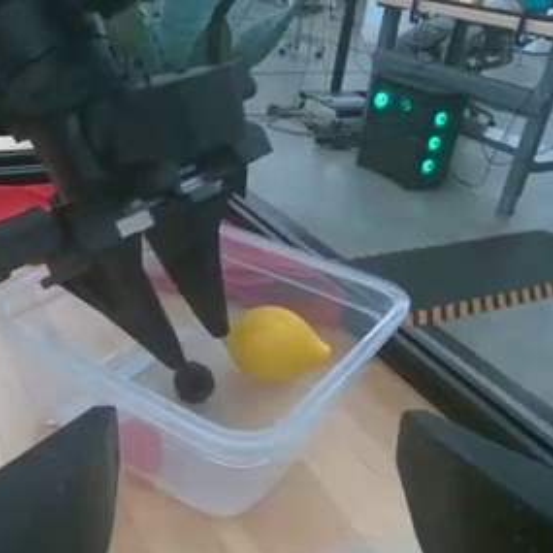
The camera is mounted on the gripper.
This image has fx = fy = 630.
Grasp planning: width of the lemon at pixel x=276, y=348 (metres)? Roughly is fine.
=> about 0.05 m
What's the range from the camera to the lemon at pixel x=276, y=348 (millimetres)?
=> about 355 mm
